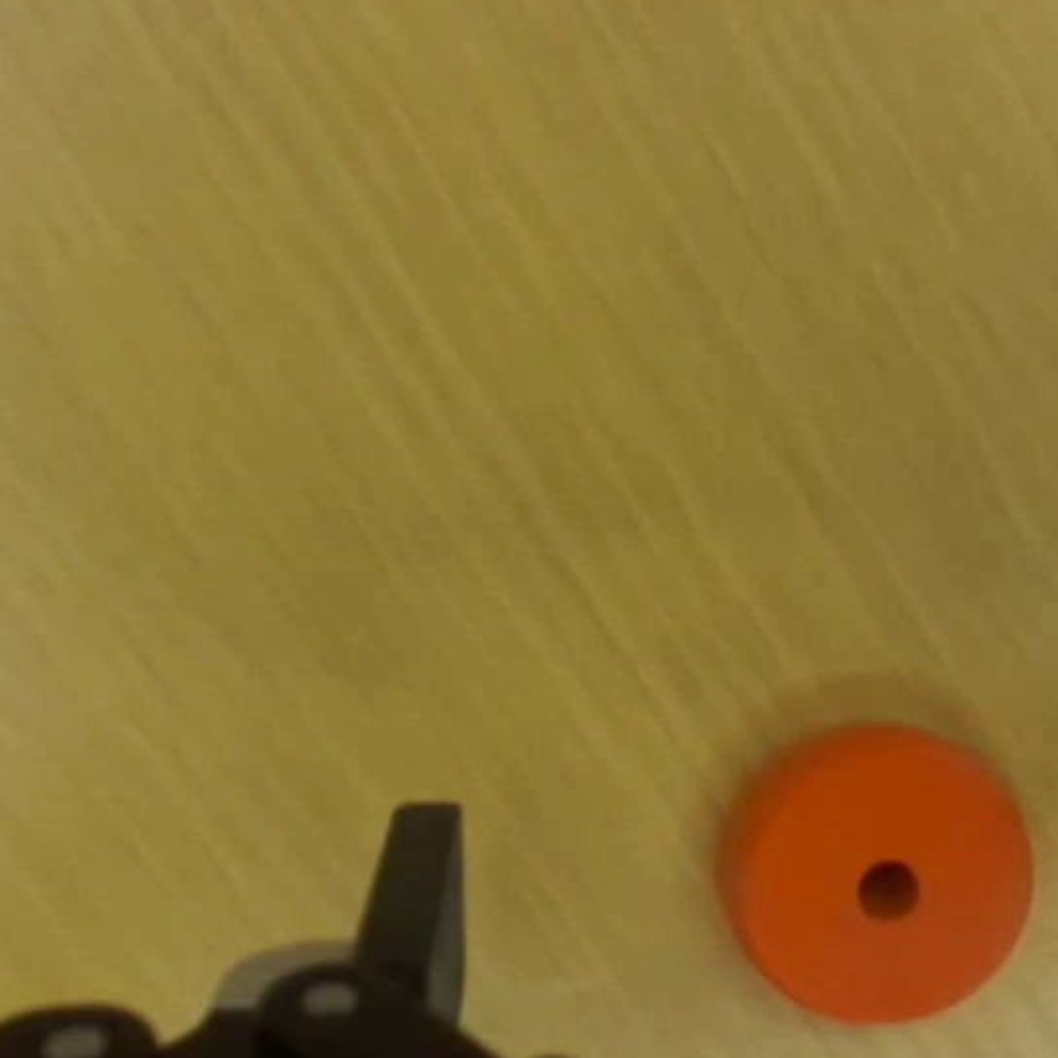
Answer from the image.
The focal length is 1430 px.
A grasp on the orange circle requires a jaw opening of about 38 millimeters.
